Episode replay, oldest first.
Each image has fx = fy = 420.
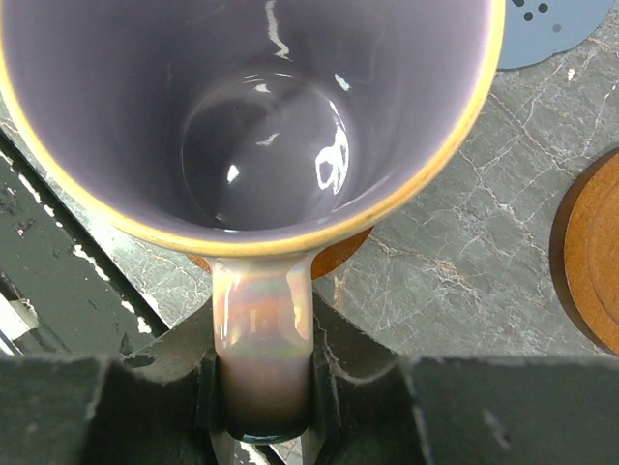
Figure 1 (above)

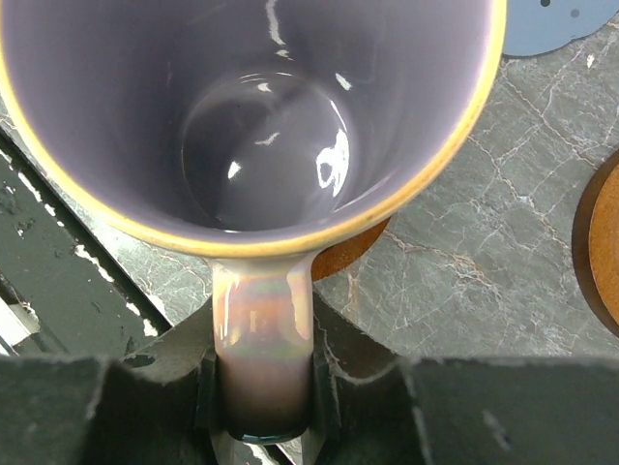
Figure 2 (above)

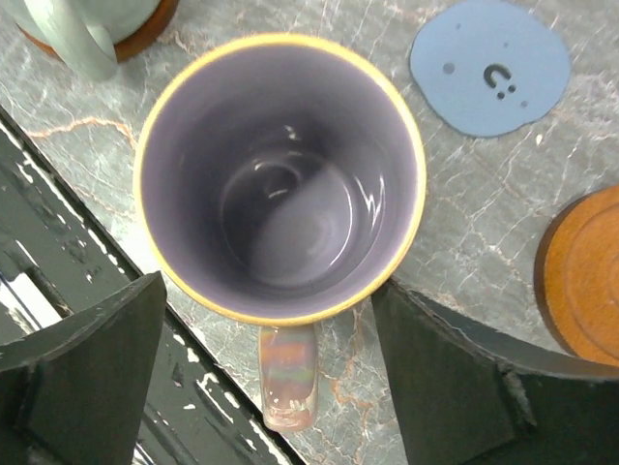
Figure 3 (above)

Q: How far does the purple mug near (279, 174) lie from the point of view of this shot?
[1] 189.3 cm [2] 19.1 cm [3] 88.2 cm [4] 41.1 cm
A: 2
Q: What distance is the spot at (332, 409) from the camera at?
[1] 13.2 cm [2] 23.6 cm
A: 2
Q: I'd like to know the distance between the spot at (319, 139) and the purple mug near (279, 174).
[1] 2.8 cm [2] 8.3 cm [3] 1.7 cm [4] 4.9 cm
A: 1
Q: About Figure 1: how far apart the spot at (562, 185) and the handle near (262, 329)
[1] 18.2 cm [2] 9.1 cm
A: 1
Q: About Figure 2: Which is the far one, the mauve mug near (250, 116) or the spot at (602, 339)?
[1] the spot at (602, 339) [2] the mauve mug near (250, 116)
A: 1
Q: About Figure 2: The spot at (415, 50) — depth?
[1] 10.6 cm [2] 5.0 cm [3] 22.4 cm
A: 1
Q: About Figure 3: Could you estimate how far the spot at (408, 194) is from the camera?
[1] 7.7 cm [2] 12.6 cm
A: 2
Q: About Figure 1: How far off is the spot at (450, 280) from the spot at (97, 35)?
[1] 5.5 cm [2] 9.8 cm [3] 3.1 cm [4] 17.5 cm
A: 4
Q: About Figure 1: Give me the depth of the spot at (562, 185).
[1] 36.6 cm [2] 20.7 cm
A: 2
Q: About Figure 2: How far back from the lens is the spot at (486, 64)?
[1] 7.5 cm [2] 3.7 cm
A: 1
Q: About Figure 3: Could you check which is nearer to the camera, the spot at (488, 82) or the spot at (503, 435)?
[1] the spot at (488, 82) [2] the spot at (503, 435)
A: 2
